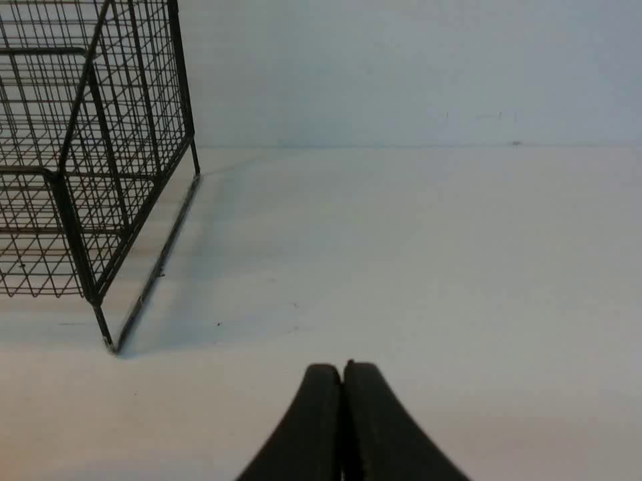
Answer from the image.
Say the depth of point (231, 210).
That's 0.498 metres.

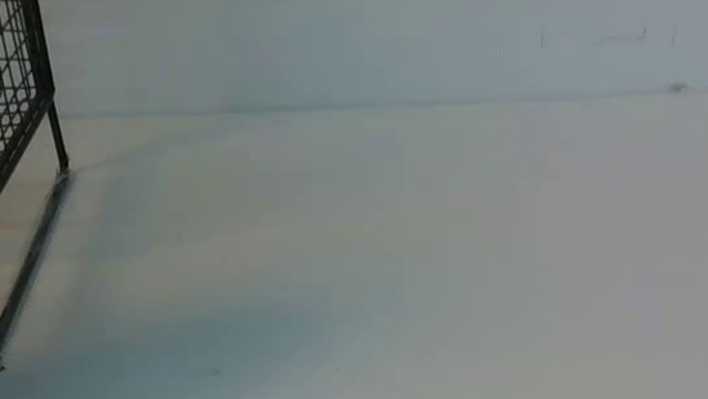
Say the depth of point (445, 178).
That's 0.537 metres.

